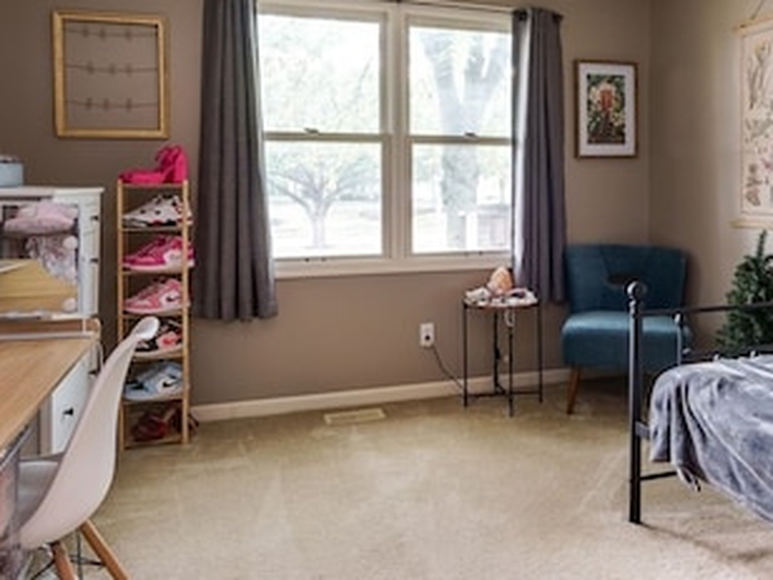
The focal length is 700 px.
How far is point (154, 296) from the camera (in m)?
3.218
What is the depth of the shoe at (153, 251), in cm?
321.9
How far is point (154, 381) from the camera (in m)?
3.232
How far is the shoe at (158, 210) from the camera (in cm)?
321.5
